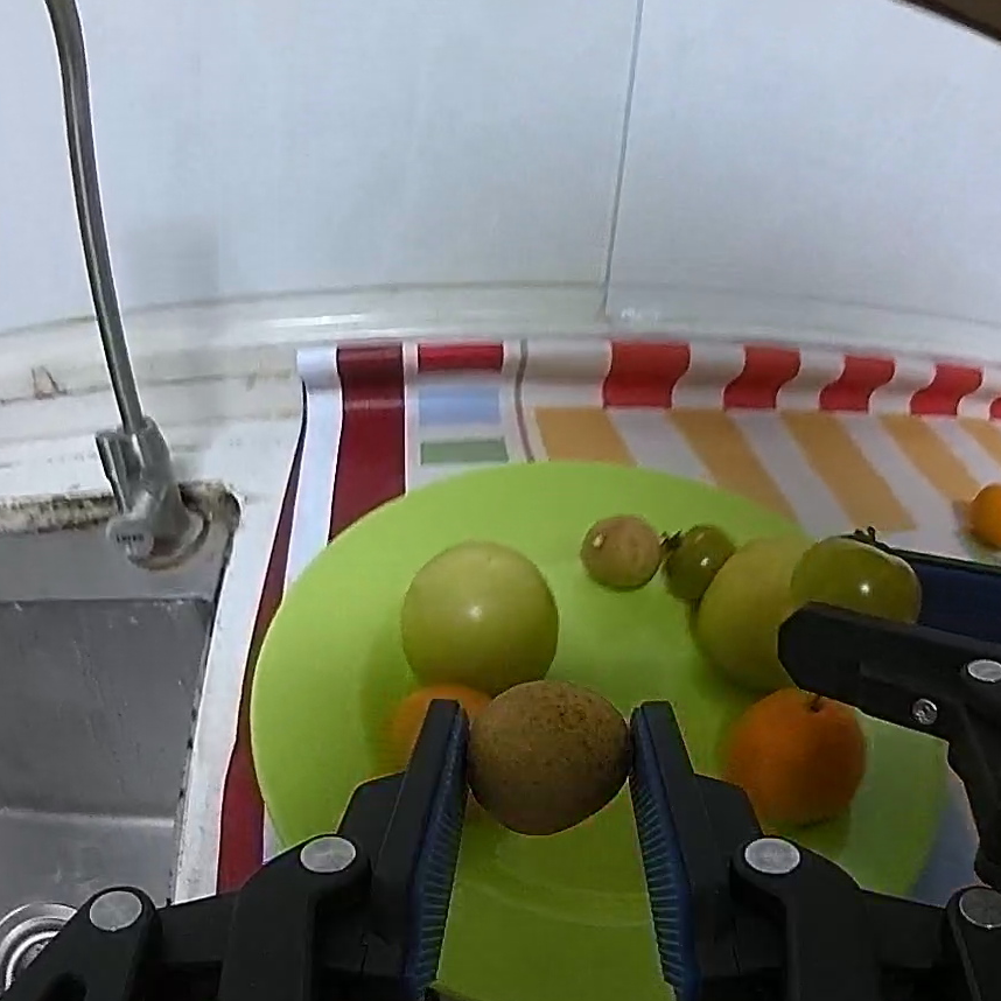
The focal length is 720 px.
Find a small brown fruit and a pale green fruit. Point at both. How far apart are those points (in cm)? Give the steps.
Small brown fruit: at (622, 551), depth ≈ 25.0 cm
Pale green fruit: at (477, 617), depth ≈ 19.8 cm
Gap across the image ≈ 4.9 cm
Depth gap = 25.0 - 19.8 = 5.2 cm
Straight-line distance = √(gap across the image² + depth gap²) = √(4.9² + 5.2²) = 7.1 cm
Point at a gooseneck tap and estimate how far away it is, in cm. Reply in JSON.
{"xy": [102, 300], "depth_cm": 21.5}
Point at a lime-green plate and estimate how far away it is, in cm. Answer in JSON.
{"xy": [557, 926], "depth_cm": 15.8}
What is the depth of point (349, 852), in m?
0.076
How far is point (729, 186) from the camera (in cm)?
32.2
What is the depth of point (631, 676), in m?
0.232
